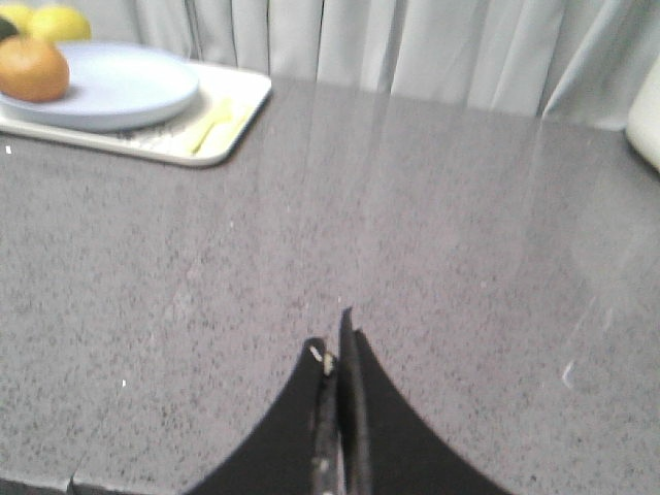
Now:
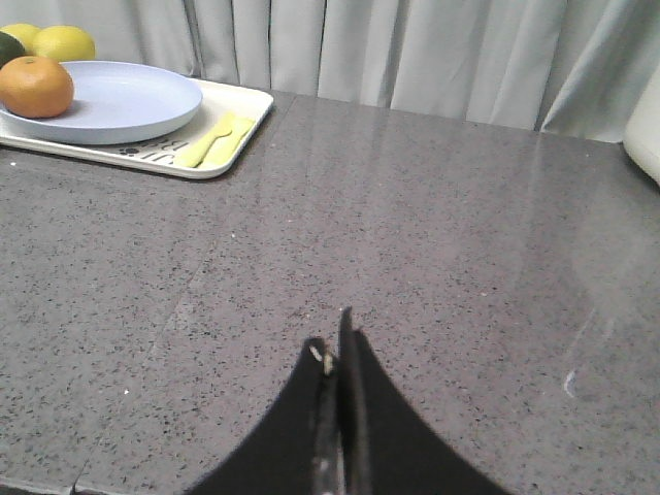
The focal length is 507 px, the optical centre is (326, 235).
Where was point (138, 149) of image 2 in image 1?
[135, 135]
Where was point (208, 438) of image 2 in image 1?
[206, 430]
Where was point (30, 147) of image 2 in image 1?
[25, 134]
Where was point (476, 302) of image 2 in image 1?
[476, 292]
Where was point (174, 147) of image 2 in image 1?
[172, 134]
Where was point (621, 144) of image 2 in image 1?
[623, 132]
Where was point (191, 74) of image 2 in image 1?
[188, 57]
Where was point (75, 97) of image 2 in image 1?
[71, 80]
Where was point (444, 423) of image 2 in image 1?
[443, 415]
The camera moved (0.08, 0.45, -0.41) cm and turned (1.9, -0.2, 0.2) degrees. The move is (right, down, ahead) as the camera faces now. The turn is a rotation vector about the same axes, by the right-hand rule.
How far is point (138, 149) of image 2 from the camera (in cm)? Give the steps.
Same point in image 1: (135, 135)
Lens distortion: small
Without the rotation = (135, 135) rotated by (-1.9, 0.2, -0.2) degrees = (138, 153)
Parallax in y = 153 - 149 = 4 px, too small to triangulate
Depth by eye ≈ 54.3 cm
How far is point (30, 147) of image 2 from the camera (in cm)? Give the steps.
Same point in image 1: (25, 134)
Lens distortion: small
Without the rotation = (25, 134) rotated by (-1.9, 0.2, -0.2) degrees = (29, 153)
Parallax in y = 153 - 147 = 6 px, too small to triangulate
Depth by eye ≈ 50.6 cm
